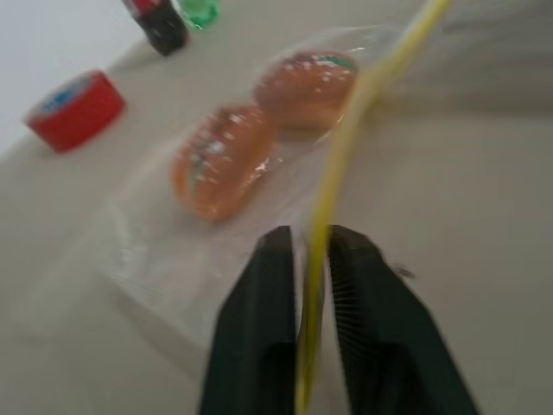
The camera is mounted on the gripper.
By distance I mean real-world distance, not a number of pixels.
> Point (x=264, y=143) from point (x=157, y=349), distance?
Close to 12.6 cm.
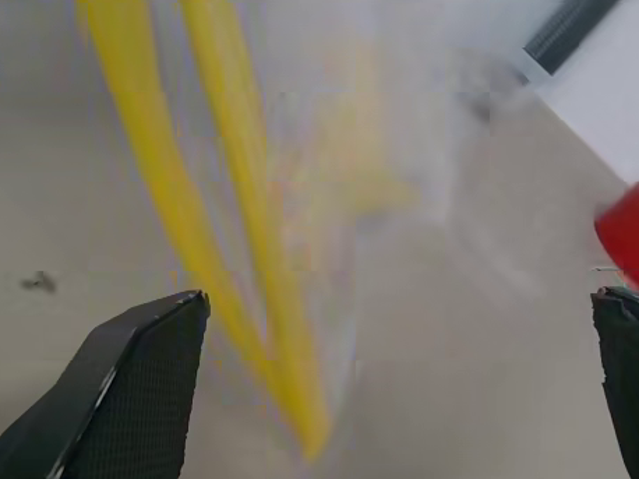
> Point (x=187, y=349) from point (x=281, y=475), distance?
Close to 6.9 cm.
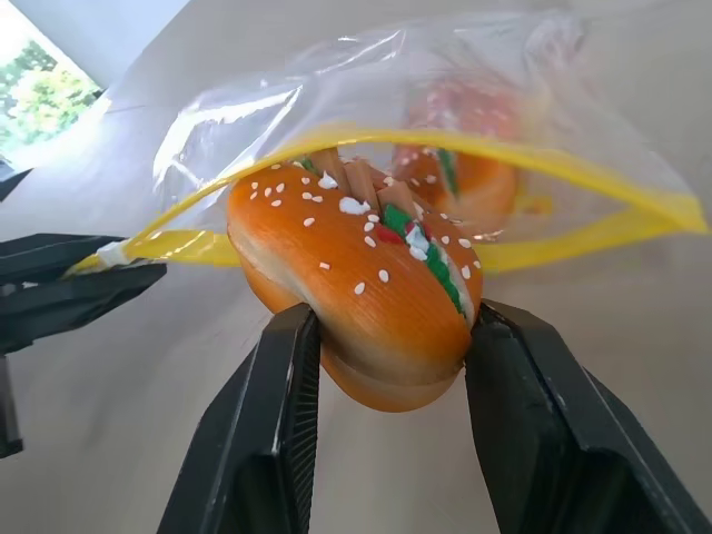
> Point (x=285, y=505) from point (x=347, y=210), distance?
Close to 5.4 cm.
